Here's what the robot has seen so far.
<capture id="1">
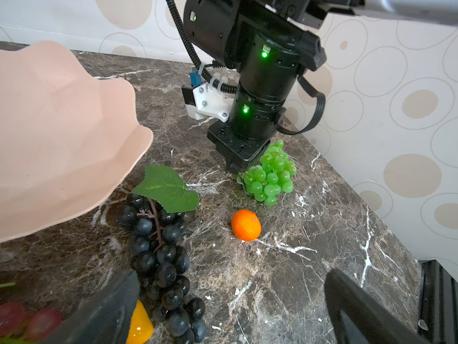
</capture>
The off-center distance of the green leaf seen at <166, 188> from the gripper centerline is 7 centimeters left.
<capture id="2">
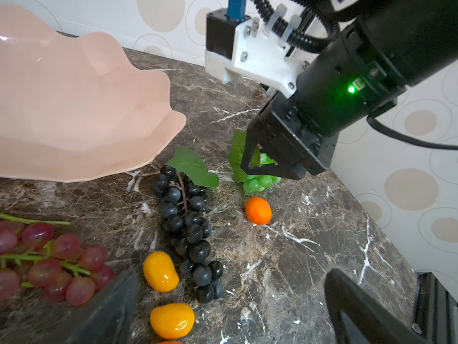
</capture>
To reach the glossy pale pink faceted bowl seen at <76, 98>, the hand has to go left.
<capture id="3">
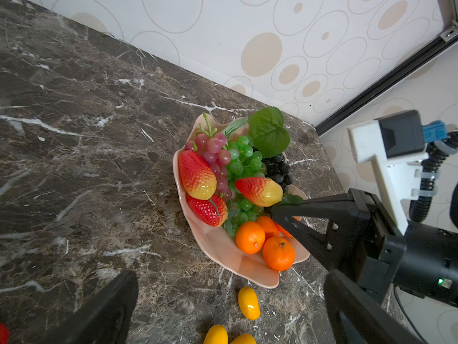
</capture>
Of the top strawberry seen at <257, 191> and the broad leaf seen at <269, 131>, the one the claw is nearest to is the top strawberry.
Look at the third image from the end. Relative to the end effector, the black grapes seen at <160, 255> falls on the left.
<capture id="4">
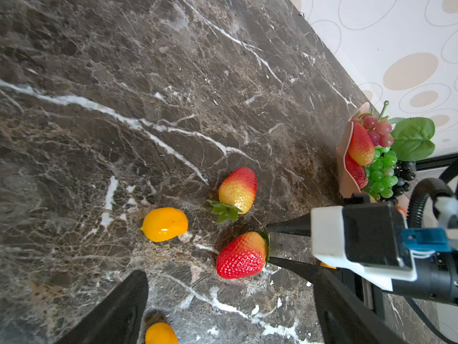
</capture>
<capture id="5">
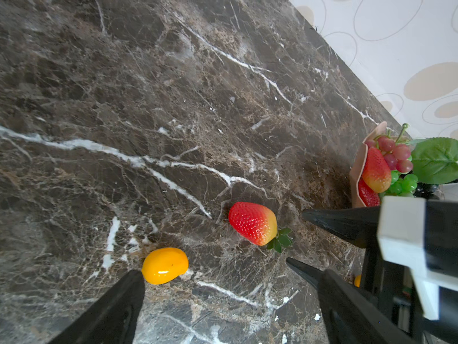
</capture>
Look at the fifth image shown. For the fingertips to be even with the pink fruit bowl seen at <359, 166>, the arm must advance 20 centimeters.
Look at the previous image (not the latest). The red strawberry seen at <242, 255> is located 10 centimeters from the end effector's fingertips.
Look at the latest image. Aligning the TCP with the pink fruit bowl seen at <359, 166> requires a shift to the right.
